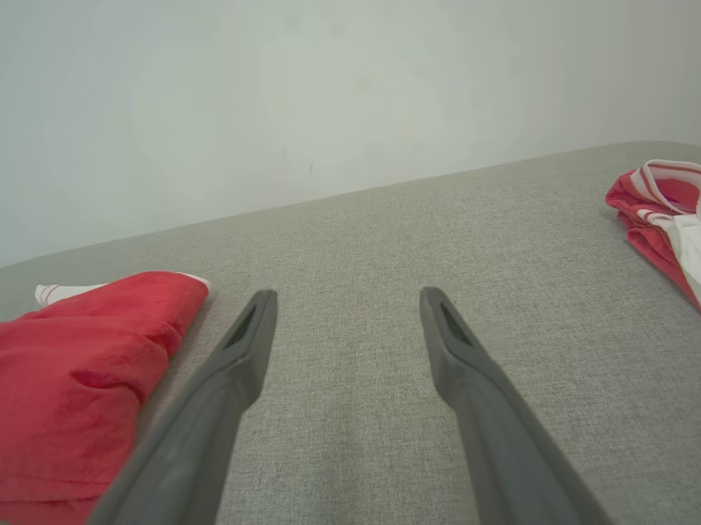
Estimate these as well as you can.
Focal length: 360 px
the spot at (120,432) distance from lens - 17.8 cm
the spot at (684,251) z distance from camera - 19.0 cm
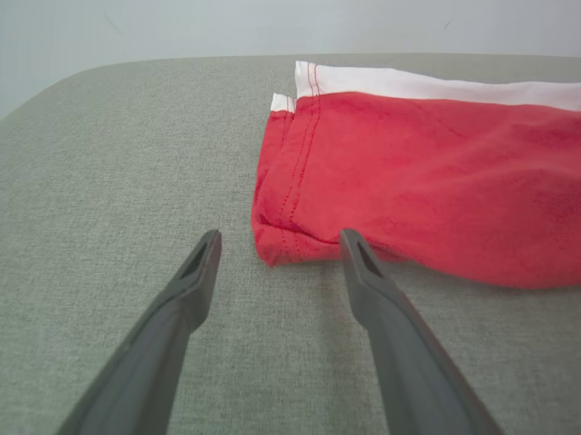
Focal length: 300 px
the spot at (546,146) distance from lens - 18.0 cm
the spot at (466,16) z distance from camera - 51.9 cm
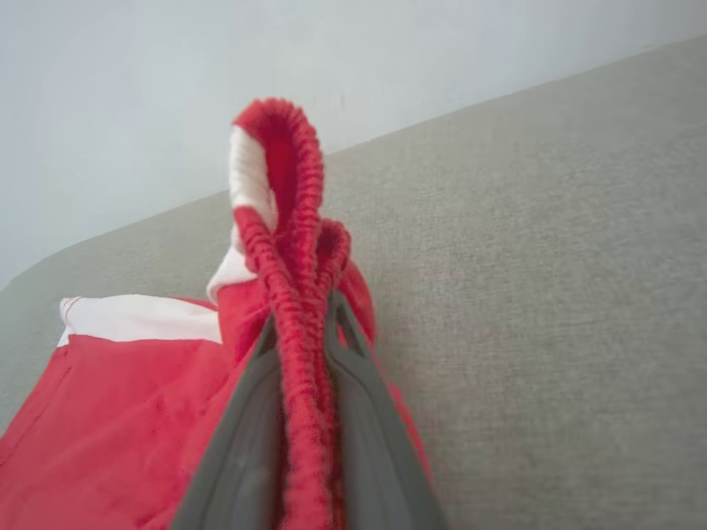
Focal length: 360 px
the spot at (146,193) distance from lens - 64.0 cm
the spot at (63,79) z distance from camera - 52.6 cm
